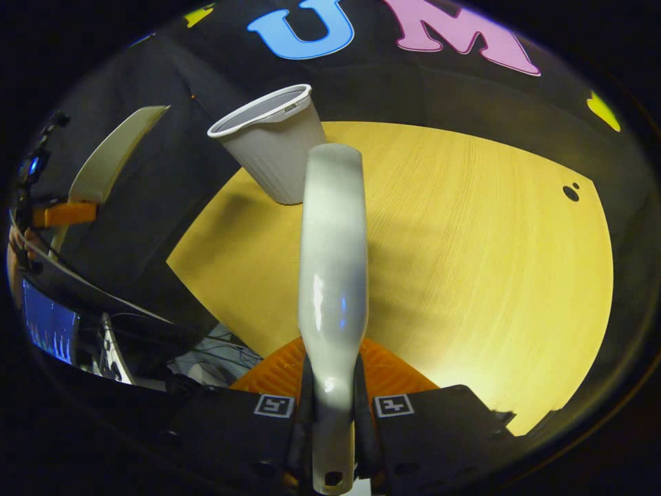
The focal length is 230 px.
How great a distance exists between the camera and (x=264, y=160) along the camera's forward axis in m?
0.340

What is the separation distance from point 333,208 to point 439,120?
57.3cm

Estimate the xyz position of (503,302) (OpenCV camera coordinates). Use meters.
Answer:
(0.260, 0.090, 0.245)

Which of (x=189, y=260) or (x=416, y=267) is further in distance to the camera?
(x=189, y=260)

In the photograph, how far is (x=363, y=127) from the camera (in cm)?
54.6

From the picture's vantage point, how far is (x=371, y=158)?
46.5 cm

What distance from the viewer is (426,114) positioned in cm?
44.1

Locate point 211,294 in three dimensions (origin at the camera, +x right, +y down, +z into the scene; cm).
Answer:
(-25.8, 11.4, 42.0)

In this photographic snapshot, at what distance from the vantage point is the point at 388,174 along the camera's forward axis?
0.424m

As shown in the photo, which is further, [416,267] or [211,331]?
[211,331]

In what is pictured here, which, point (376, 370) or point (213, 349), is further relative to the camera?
point (213, 349)

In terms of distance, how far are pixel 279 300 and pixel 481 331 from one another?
0.331 m

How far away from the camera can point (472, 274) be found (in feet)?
0.929

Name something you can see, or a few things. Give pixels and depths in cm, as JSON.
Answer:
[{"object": "broom", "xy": [332, 255], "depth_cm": 10.1}, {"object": "white garbage bin", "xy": [270, 148], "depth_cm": 31.6}, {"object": "counter", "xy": [476, 275], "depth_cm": 28.0}]

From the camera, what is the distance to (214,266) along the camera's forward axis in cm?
45.6

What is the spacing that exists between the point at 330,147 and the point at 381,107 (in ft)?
1.785

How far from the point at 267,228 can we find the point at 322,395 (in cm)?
41.4

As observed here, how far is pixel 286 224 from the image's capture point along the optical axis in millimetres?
445
